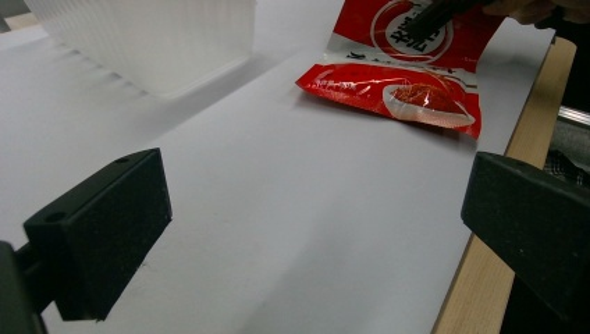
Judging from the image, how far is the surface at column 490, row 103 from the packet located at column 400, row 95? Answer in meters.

roughly 0.107 meters

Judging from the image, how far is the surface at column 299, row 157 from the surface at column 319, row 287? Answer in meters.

roughly 0.098 meters

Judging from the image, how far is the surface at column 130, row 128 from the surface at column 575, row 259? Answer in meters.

roughly 0.268 meters

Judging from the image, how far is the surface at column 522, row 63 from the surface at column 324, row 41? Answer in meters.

roughly 0.234 meters

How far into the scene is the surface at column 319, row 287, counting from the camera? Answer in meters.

roughly 0.161 meters

